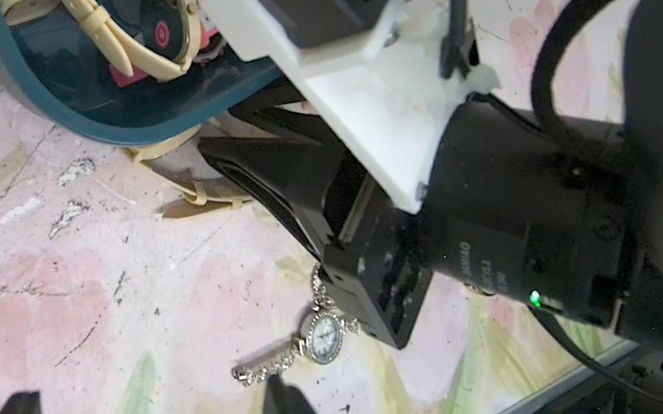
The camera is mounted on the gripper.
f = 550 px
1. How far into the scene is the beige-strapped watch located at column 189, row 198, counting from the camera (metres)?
Roughly 0.264 metres
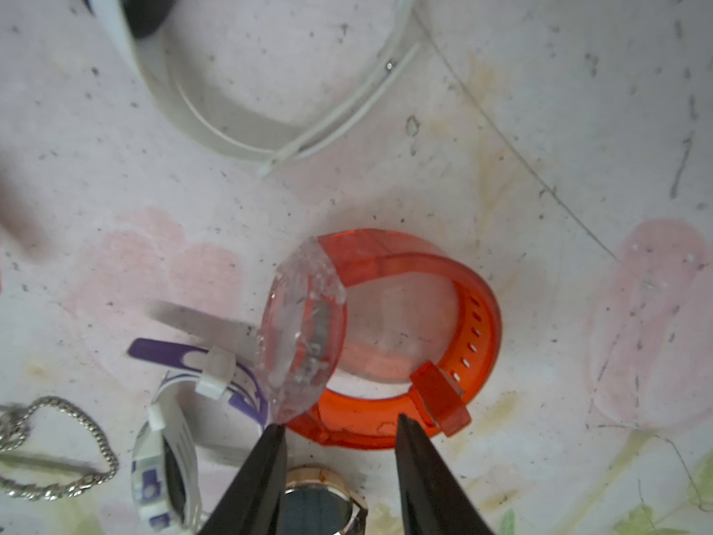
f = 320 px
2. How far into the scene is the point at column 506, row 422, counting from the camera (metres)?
Roughly 0.143 metres
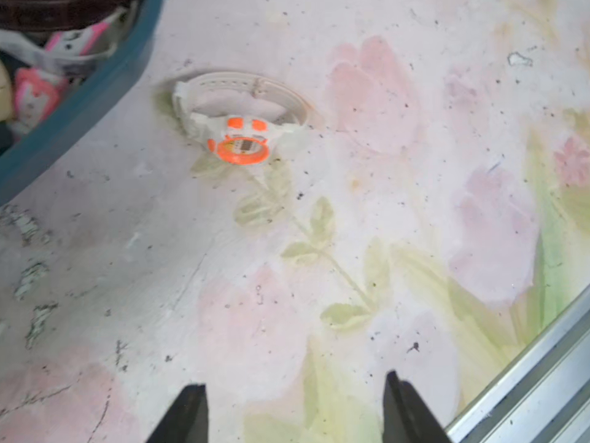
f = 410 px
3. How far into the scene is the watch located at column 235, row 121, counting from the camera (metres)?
Roughly 0.184 metres
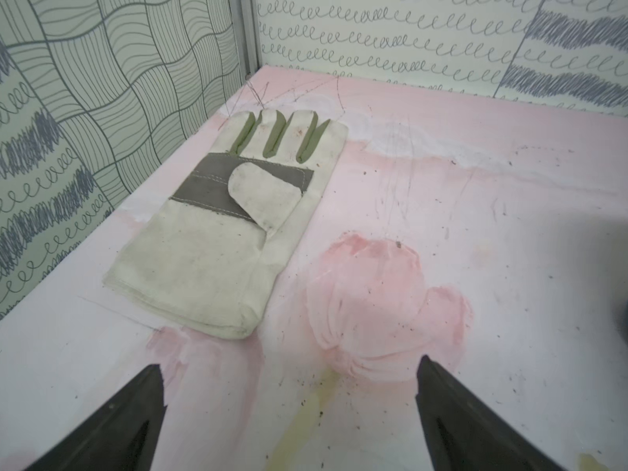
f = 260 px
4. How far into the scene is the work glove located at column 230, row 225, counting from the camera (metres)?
Roughly 0.216 metres
